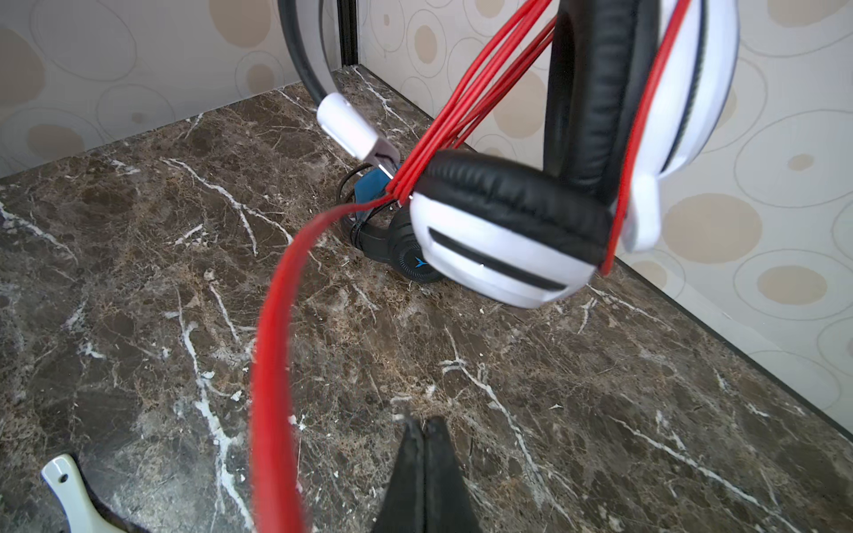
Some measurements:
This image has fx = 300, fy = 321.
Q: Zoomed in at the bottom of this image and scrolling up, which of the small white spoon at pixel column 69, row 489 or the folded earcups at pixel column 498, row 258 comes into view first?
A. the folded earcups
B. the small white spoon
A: B
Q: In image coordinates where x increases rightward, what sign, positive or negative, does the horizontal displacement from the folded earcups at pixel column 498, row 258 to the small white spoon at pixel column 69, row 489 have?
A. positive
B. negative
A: B
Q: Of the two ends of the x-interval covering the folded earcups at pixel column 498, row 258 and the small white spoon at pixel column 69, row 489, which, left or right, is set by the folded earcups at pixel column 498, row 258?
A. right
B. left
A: A
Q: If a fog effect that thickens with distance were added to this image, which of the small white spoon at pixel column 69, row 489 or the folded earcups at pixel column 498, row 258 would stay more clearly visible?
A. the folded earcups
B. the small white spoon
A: A
